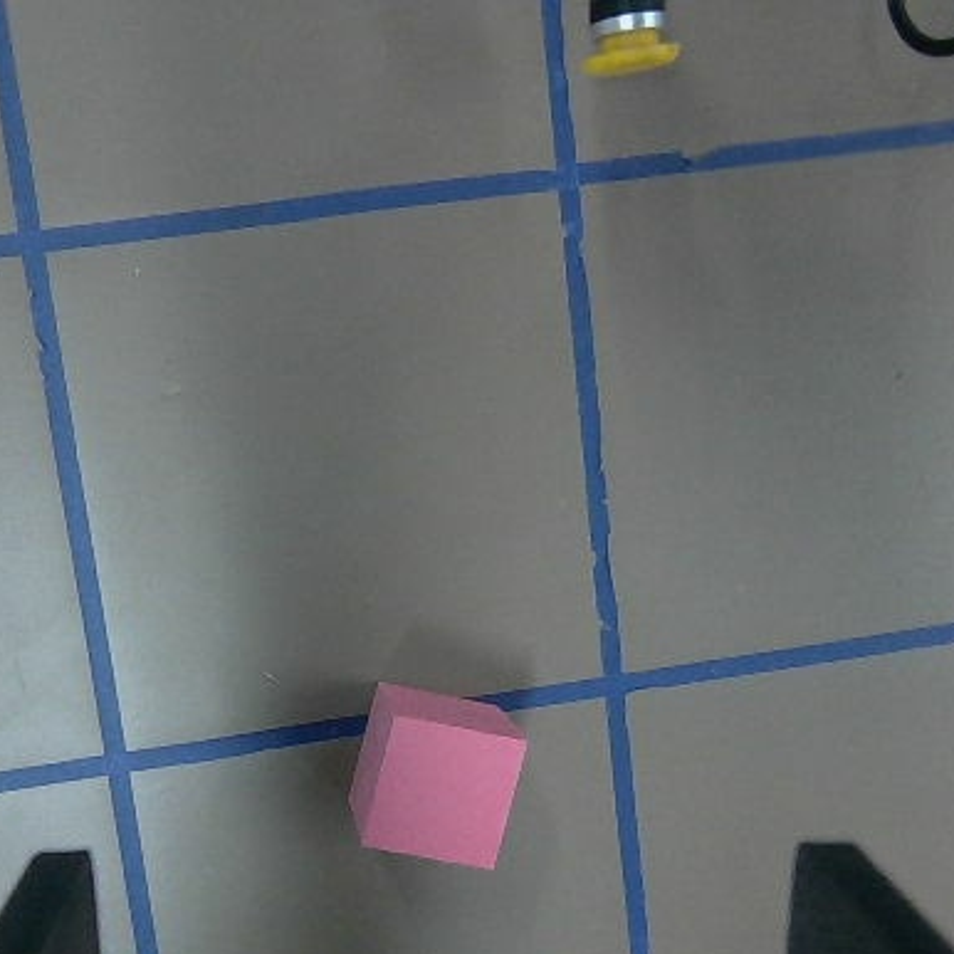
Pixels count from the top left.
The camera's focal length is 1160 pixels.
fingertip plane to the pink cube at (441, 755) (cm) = 31
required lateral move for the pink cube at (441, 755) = right
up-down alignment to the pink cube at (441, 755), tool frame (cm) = down 10
